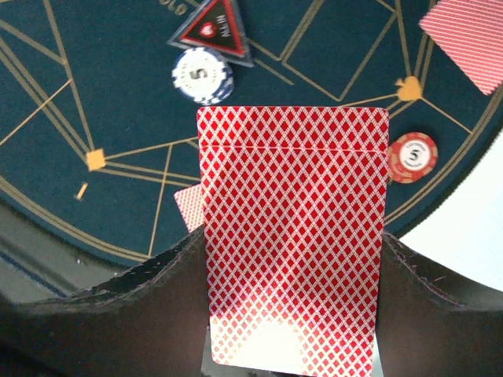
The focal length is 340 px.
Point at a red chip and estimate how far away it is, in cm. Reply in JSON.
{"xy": [413, 151], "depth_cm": 29.8}
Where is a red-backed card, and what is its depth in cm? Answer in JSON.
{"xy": [292, 160], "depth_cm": 11.1}
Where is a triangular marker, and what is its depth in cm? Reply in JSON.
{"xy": [211, 29], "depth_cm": 27.7}
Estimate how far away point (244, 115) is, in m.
0.111
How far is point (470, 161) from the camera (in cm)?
31.0
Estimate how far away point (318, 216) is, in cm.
11.4
